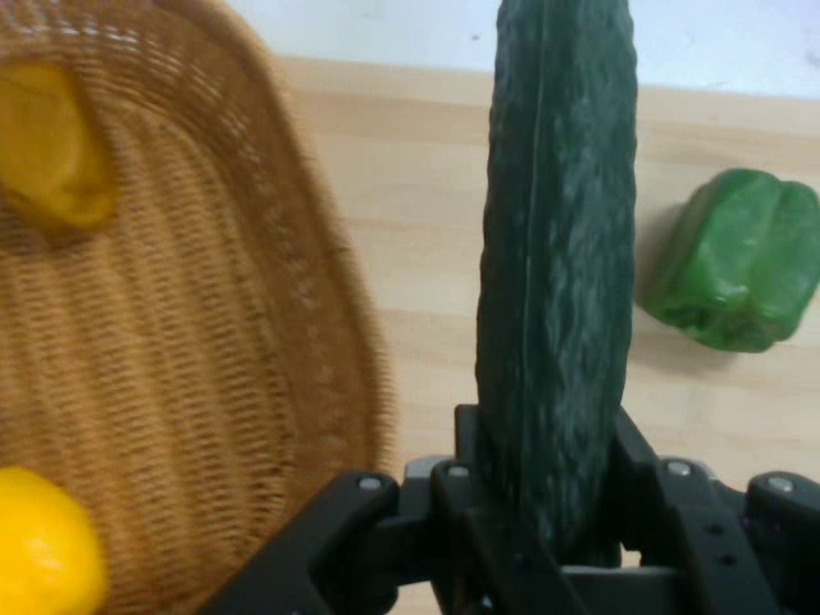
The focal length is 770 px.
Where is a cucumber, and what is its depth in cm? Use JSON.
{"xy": [557, 256], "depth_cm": 14.1}
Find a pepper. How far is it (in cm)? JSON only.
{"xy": [741, 262], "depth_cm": 35.6}
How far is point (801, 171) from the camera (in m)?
0.427
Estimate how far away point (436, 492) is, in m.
0.134
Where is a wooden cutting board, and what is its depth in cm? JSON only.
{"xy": [410, 194], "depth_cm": 41.3}
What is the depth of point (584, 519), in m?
0.142
